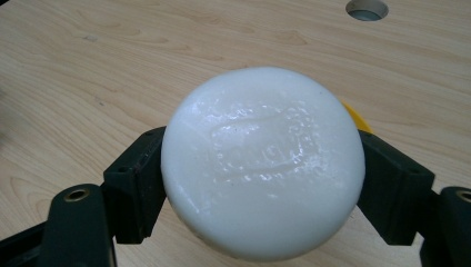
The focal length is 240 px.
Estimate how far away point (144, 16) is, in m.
0.349
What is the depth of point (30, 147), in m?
0.250
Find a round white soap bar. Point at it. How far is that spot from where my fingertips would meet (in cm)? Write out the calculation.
Where the fingertips would meet: at (254, 147), depth ≈ 11.2 cm
Round white soap bar: at (262, 167), depth ≈ 7.1 cm
Forward = object depth - fingertip depth = 7.1 - 11.2 = -4.1 cm
Right of the fingertips ≈ -0.1 cm
Down from the fingertips ≈ 0.3 cm
Straight-line distance = √(forward² + right² + down²) = √((-4.1)² + (-0.1)² + 0.3²) = 4.1 cm
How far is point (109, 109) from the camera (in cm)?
26.4
